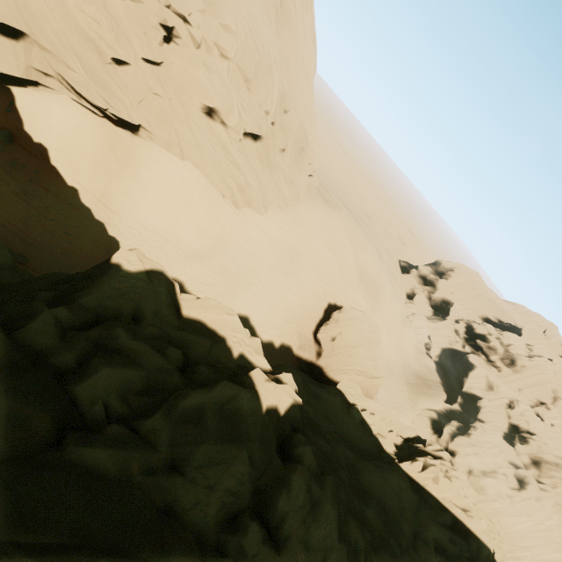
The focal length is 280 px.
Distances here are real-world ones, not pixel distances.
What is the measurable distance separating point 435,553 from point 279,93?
35.6 m

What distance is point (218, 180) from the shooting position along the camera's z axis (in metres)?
25.5

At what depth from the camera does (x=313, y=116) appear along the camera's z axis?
116 ft

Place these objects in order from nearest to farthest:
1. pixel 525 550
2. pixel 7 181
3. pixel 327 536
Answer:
pixel 327 536 < pixel 7 181 < pixel 525 550

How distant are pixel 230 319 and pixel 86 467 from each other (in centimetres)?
550

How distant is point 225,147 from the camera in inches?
1016

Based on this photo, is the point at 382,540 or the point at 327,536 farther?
the point at 382,540

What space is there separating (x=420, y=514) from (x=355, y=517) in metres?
8.35

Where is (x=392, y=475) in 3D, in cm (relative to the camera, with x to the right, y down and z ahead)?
(567, 992, 1434)

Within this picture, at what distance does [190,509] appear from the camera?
5.05 metres

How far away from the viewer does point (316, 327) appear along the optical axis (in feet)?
104

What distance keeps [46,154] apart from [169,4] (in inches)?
481

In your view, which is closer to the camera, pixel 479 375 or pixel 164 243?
pixel 164 243

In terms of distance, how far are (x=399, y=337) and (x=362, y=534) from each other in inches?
1842

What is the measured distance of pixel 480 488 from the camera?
30.3 meters

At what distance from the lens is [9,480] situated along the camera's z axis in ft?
10.7

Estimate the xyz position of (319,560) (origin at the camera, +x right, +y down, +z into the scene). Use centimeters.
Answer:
(80, 583, 586)

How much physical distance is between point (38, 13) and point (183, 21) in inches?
318

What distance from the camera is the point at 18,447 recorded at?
373cm

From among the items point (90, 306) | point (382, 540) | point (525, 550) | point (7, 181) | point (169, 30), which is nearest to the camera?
point (90, 306)

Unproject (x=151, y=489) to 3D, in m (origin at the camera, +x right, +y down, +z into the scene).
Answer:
(-2.15, 3.47, 4.67)

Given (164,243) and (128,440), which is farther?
(164,243)

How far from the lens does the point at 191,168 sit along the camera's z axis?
23766mm
